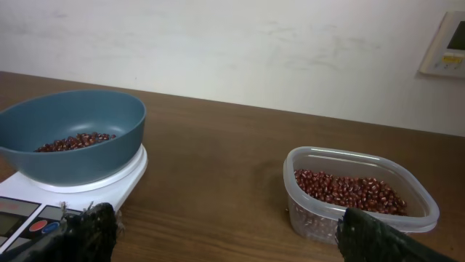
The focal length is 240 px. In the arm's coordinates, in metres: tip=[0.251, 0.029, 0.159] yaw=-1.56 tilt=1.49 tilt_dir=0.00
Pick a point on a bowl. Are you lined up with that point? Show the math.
Bowl: pixel (46, 119)
Going straight down, the gripper lands: below the image
Error right in the image: about -0.259 m
Error up in the image: about 0.234 m
Image right, in the arm's axes = (cos(yaw), sin(yaw)) = (cos(-1.56), sin(-1.56)) = (0.011, -1.000)
Image up, in the arm's axes = (-sin(yaw), cos(yaw)) = (1.000, 0.011)
Move = error right * image right + error up * image up = -0.259 * (0.011, -1.000) + 0.234 * (1.000, 0.011) = (0.231, 0.262) m
New position = tip + move = (0.251, 0.029) + (0.231, 0.262) = (0.482, 0.291) m
Distance to move = sqrt(0.231^2 + 0.262^2) = 0.349 m
Lined up (within 0.02 m)? 0.349 >= 0.02, so no
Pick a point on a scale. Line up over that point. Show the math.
Scale: pixel (31, 199)
Going straight down, the gripper lands: below the image
Error right in the image: about -0.226 m
Error up in the image: about 0.135 m
Image right, in the arm's axes = (cos(yaw), sin(yaw)) = (cos(-1.56), sin(-1.56)) = (0.011, -1.000)
Image up, in the arm's axes = (-sin(yaw), cos(yaw)) = (1.000, 0.011)
Move = error right * image right + error up * image up = -0.226 * (0.011, -1.000) + 0.135 * (1.000, 0.011) = (0.133, 0.227) m
New position = tip + move = (0.251, 0.029) + (0.133, 0.227) = (0.384, 0.256) m
Distance to move = sqrt(0.133^2 + 0.227^2) = 0.263 m
Lined up before the move (within 0.02 m)? 0.263 >= 0.02, so no
